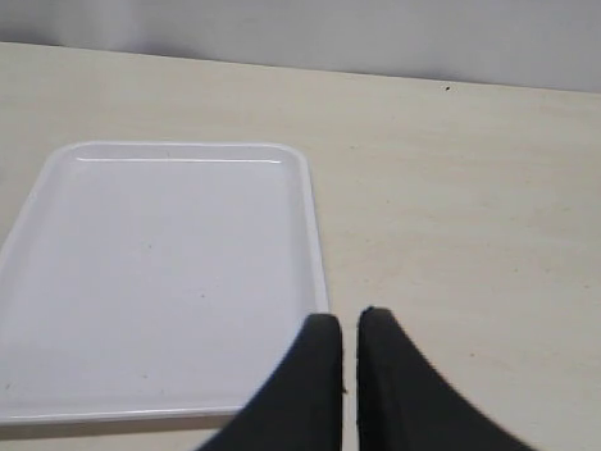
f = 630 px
depth from camera for the point at (187,279)
Tell me briefly.
Maybe 381 mm.
Please report the distance between the lens and the point at (210,169). Tell me briefly.
The point at (210,169) sits about 475 mm away.
Is the point at (353,318) less than 700 mm from the camera?
yes
Find the distance between the point at (122,82) and the camera. Tell me briefly.
585 mm, roughly.
what is distance of the point at (563,109) to the camera
Tell me briefly.
Estimated at 583 mm.
Tell me the distance between the camera and the point at (540,305). Tell me briefly.
Depth: 377 mm.
